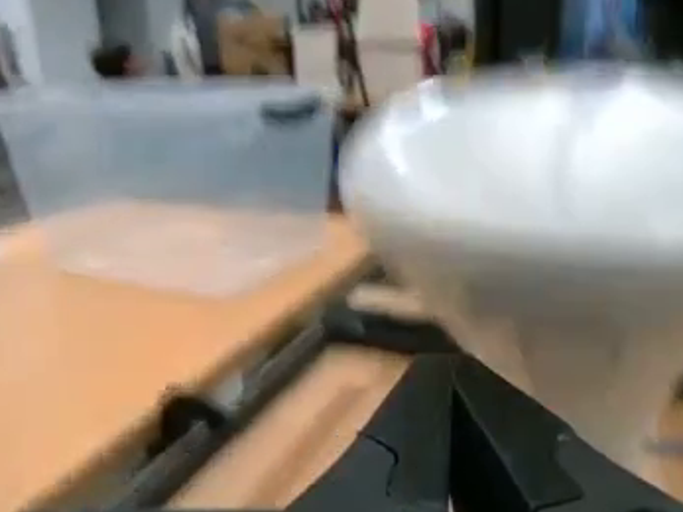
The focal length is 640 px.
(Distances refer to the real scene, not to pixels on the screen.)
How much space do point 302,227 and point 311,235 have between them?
0.122 ft

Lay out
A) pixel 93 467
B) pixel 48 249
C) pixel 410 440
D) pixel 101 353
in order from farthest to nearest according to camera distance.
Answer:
pixel 48 249 → pixel 101 353 → pixel 93 467 → pixel 410 440

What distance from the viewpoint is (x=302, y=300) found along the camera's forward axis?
777 mm

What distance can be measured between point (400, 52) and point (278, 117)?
1.43 meters

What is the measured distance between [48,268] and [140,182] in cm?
25.9

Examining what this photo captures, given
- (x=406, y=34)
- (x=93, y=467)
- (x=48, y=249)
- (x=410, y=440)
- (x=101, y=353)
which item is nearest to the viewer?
(x=410, y=440)

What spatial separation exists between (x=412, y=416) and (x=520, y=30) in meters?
0.94

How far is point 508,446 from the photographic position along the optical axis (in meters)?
0.07

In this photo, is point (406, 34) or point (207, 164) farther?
point (406, 34)

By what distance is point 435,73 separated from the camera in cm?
214.3

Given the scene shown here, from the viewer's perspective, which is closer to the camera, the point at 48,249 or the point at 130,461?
the point at 130,461

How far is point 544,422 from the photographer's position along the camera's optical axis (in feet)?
0.25

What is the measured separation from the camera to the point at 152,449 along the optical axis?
0.55 meters

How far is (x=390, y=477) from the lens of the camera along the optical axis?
0.06 m

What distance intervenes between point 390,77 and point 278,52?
49.3cm

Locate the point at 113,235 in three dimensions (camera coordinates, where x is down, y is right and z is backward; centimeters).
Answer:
(-2.6, -29.1, -84.2)

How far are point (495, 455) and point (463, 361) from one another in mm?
31

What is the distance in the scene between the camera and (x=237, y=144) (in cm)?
74.2

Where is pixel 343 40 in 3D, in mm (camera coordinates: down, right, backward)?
(-703, 11, -2106)

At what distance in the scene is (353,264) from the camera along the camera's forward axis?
34.78 inches

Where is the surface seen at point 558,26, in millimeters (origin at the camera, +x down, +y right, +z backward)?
(-306, 289, -836)

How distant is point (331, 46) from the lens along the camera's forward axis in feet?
6.82

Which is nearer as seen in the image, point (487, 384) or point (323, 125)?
point (487, 384)
